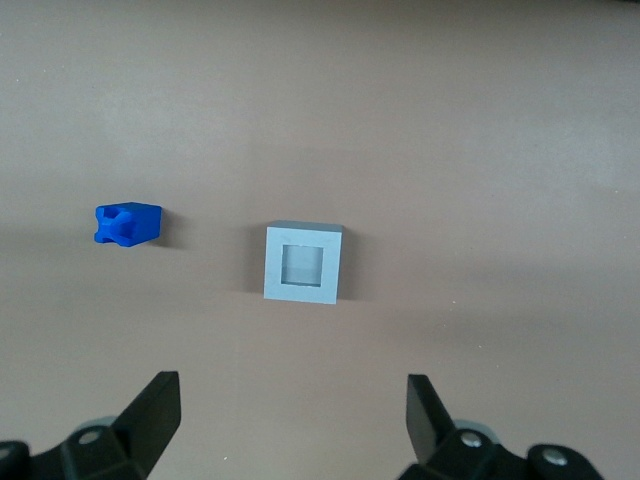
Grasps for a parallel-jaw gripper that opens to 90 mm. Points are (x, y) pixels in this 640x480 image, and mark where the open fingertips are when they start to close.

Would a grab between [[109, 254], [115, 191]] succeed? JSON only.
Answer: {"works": true}

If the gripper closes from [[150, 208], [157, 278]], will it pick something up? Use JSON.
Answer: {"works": false, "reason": "misses"}

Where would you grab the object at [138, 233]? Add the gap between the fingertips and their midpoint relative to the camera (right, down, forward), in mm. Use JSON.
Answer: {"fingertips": [[117, 194], [121, 253]], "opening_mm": 76, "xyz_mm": [-259, -21, 485]}

